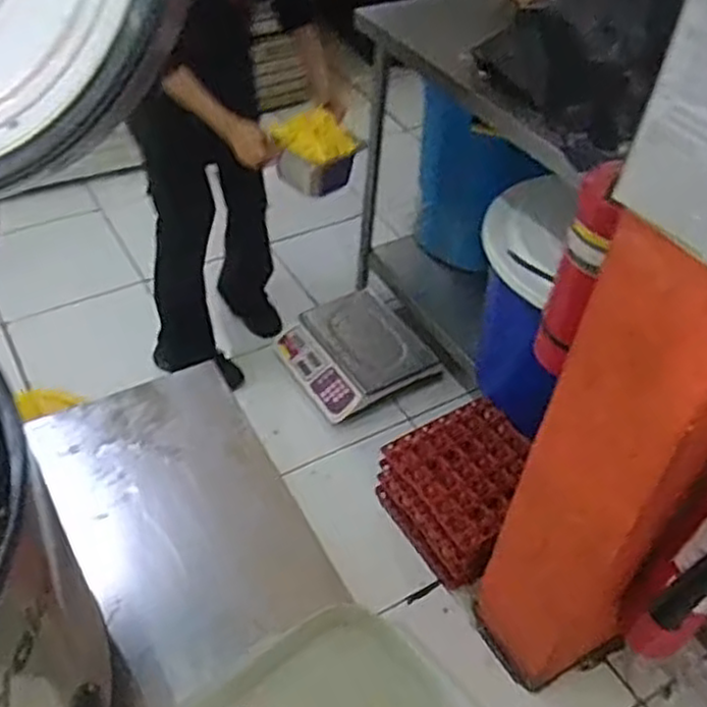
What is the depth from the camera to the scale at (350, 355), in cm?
198.1
